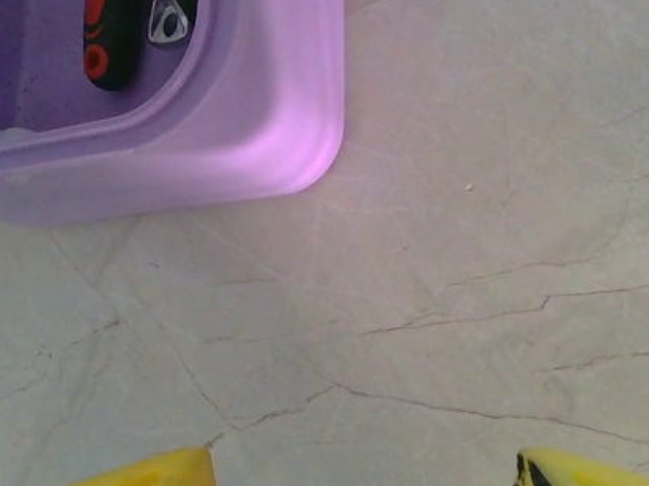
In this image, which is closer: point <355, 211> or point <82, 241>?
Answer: Point <355, 211>
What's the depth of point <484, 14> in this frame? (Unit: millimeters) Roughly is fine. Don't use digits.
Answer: One hundred seventy millimetres
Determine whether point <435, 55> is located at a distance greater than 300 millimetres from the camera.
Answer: No
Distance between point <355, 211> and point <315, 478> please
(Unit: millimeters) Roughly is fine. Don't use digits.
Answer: Seventy-five millimetres
